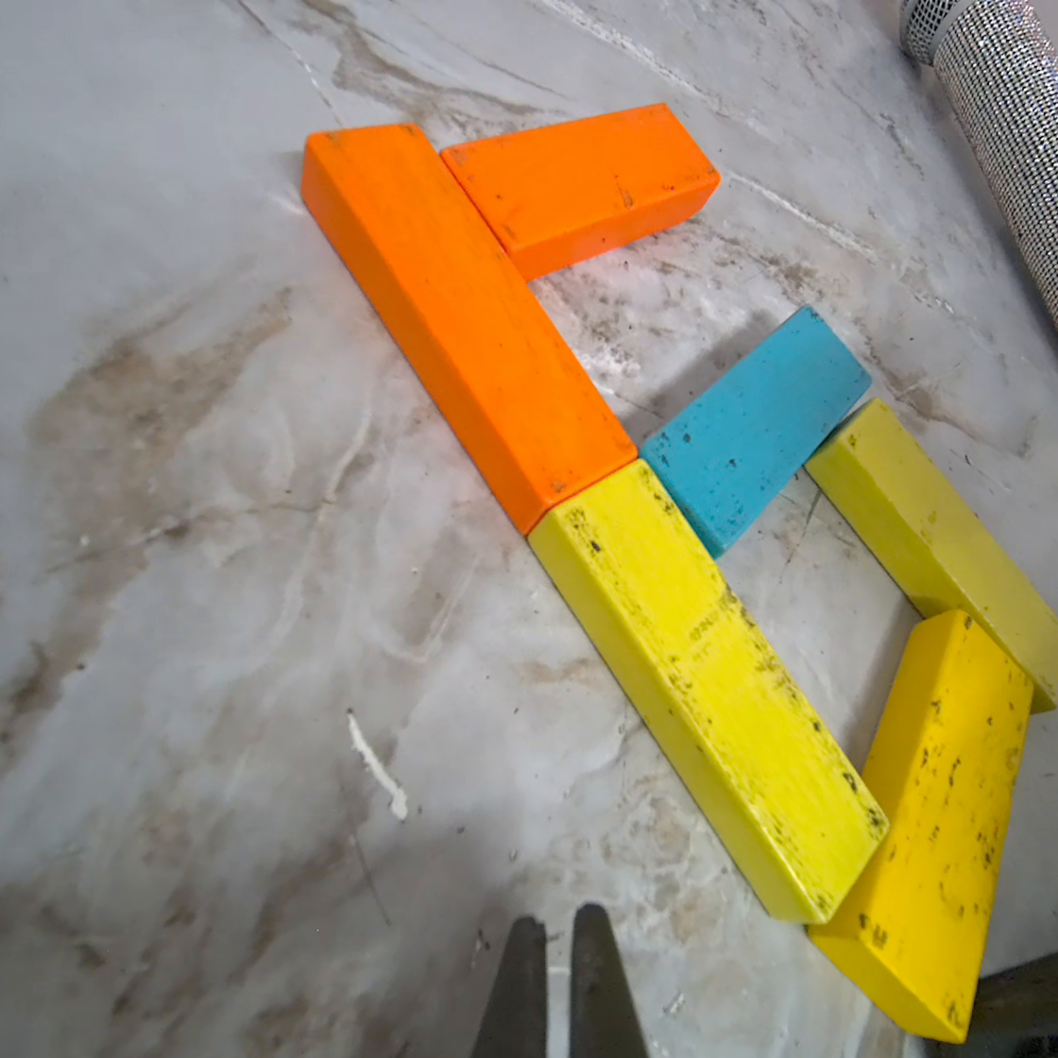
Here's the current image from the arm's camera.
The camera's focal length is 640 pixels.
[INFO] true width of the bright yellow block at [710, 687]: 3.1 cm
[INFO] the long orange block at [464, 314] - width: 3.1 cm
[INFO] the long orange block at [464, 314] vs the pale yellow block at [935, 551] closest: the long orange block
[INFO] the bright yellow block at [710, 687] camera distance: 12.5 cm
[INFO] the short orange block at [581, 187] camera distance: 16.2 cm
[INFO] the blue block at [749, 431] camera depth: 15.6 cm
